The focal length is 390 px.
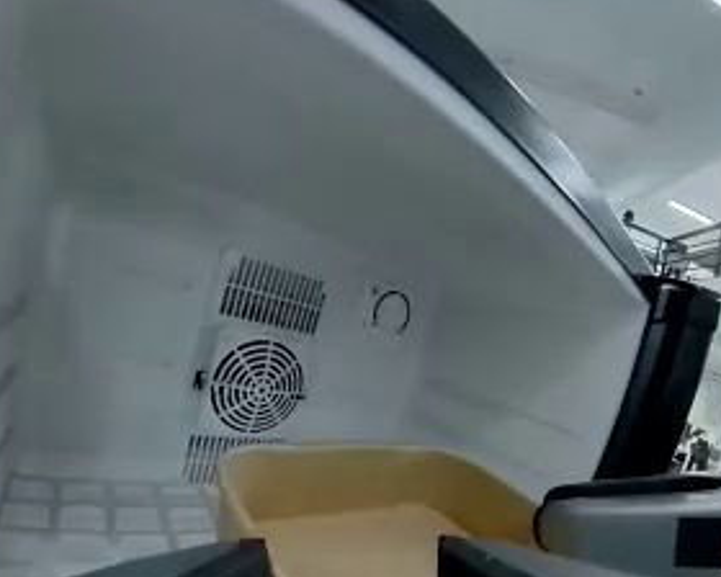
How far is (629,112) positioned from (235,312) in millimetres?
6134

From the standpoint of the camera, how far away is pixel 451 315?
0.388m

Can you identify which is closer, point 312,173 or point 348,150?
point 348,150

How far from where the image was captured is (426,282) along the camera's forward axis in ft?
1.300

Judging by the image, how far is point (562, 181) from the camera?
15.3cm

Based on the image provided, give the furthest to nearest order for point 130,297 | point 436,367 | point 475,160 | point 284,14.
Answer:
point 436,367
point 130,297
point 475,160
point 284,14

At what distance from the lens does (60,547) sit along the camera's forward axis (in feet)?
0.485

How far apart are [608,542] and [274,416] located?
0.256 meters

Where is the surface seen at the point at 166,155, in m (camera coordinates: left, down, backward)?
(0.107, -0.077, -0.202)

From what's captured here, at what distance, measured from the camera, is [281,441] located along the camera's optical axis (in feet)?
1.063

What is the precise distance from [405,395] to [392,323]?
0.271 ft

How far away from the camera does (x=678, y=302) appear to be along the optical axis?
24.2cm

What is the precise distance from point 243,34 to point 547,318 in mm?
297

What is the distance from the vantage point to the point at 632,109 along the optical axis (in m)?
4.465

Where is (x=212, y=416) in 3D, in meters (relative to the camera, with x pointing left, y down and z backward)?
(0.117, 0.099, -0.281)

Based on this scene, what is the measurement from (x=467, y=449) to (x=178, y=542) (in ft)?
0.825

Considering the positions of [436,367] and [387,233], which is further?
[436,367]

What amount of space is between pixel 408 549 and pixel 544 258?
0.172 metres

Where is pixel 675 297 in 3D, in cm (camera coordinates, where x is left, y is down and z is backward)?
(-23.2, 0.0, -24.4)

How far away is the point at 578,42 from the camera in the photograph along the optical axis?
3.918 metres

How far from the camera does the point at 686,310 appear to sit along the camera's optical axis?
238 mm

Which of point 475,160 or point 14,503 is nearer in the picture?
point 475,160

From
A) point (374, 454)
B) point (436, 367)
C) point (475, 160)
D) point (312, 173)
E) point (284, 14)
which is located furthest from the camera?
point (436, 367)
